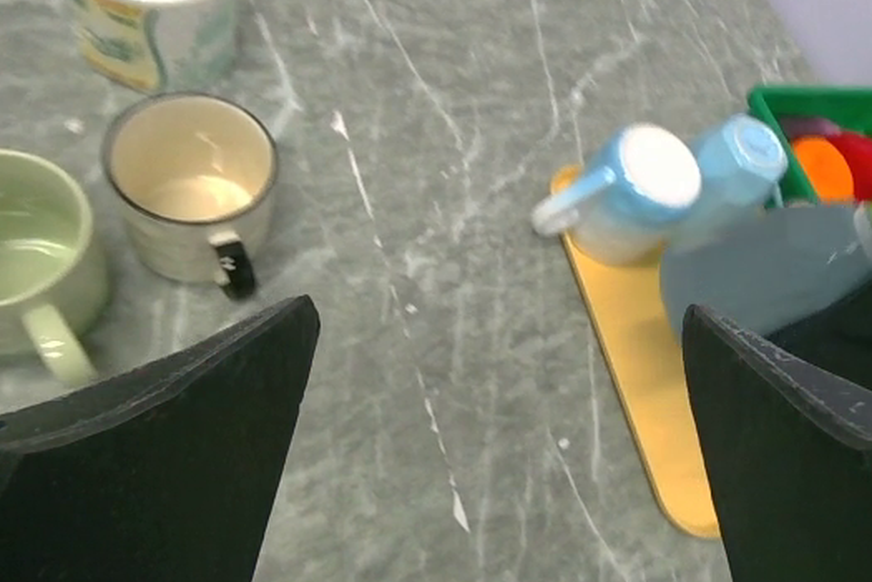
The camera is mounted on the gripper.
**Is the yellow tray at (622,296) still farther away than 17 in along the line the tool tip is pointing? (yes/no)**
no

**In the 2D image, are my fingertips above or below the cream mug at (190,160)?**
below

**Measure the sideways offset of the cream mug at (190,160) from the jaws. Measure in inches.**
8.4 in left

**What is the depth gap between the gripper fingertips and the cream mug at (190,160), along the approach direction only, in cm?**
22.1 cm

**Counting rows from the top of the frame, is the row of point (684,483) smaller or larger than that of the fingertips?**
larger

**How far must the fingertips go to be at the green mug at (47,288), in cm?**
26.7 cm

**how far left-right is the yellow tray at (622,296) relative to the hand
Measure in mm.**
84 mm right

